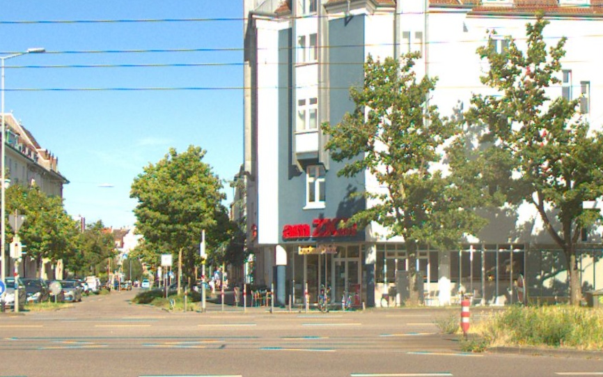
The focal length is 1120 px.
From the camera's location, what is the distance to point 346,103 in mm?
53980

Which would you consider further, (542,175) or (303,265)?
(303,265)

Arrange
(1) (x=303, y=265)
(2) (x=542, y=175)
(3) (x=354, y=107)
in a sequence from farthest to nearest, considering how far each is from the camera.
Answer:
(1) (x=303, y=265)
(3) (x=354, y=107)
(2) (x=542, y=175)

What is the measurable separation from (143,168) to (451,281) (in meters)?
28.6

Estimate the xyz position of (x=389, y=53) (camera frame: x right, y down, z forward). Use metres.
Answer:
(4.25, -6.20, 54.82)

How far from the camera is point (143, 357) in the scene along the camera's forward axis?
1914 cm

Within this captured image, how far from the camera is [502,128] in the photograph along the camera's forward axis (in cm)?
5205

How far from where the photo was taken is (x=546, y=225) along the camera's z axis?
5097cm

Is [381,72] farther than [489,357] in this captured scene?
Yes

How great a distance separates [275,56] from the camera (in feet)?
186

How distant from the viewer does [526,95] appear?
172 feet

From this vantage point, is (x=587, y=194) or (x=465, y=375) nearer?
(x=465, y=375)

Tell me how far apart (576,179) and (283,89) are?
49.6ft

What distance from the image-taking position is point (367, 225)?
53.0m

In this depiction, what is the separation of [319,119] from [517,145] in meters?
10.3

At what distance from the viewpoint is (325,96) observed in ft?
178

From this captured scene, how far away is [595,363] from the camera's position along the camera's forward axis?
17409 mm

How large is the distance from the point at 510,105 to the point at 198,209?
25.0 m

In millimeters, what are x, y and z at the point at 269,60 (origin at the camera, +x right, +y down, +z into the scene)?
(-1619, -6078, 56600)

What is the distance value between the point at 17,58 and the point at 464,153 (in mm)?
17961

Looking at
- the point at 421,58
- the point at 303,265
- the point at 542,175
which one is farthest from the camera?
the point at 303,265

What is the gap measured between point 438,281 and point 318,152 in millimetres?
8575

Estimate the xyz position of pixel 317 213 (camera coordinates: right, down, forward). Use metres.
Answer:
(0.80, 1.17, 54.71)
